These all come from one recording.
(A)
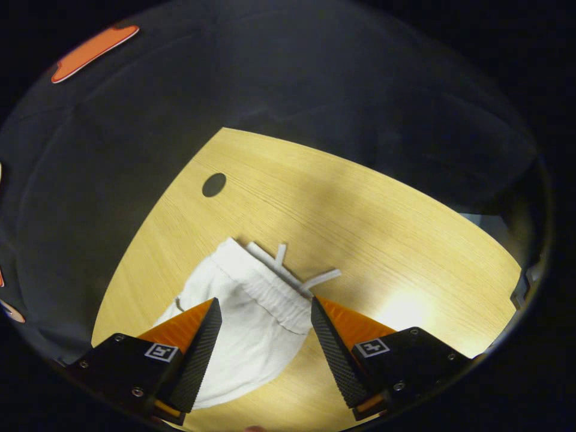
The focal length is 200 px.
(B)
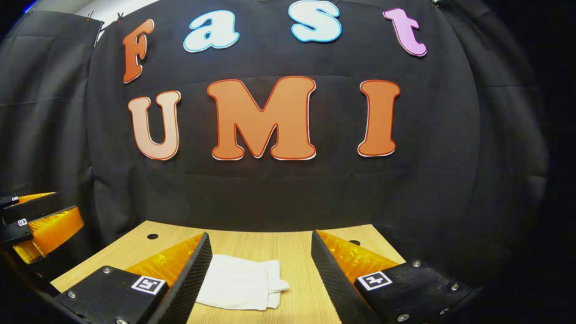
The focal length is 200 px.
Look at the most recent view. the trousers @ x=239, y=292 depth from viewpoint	40 cm.
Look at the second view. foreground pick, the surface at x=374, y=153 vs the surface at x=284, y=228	The surface at x=374, y=153.
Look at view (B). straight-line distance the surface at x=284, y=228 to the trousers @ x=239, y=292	40 cm.
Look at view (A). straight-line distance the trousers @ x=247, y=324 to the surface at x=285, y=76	53 cm.
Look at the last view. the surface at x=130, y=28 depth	46 cm.
